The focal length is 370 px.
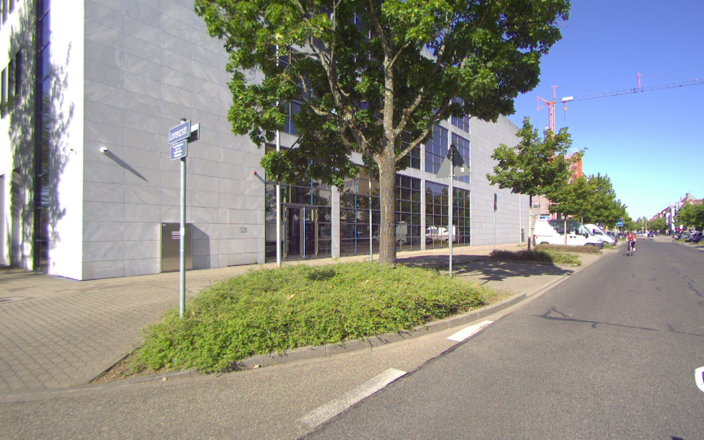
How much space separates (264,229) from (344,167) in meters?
7.57

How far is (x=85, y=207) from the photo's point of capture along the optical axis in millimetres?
11334

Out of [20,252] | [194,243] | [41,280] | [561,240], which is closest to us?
[41,280]

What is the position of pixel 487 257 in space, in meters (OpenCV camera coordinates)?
(7.10, 1.87, 19.28)

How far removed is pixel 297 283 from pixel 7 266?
16.2 meters

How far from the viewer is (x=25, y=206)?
1513cm

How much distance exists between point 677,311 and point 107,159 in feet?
49.6

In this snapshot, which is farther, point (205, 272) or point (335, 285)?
point (205, 272)

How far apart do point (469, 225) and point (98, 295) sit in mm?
33800

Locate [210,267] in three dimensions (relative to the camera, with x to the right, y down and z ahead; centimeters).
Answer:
(-530, 172, 1391)

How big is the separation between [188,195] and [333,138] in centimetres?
679

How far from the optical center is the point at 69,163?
11.8 m

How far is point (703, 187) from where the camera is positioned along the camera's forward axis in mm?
54579

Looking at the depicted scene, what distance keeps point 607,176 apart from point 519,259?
3457 cm

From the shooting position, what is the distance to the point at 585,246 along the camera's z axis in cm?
2771

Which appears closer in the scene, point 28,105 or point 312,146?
point 312,146

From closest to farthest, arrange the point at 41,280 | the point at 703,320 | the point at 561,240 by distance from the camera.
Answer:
the point at 703,320
the point at 41,280
the point at 561,240

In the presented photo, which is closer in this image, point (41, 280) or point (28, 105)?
point (41, 280)

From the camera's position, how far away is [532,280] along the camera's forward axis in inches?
462

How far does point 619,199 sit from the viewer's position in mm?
62703

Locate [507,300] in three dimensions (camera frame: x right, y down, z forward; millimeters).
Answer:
(3312, 1646, 7895)

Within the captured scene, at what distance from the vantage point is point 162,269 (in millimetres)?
13082

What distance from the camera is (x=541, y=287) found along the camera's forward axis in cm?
1030
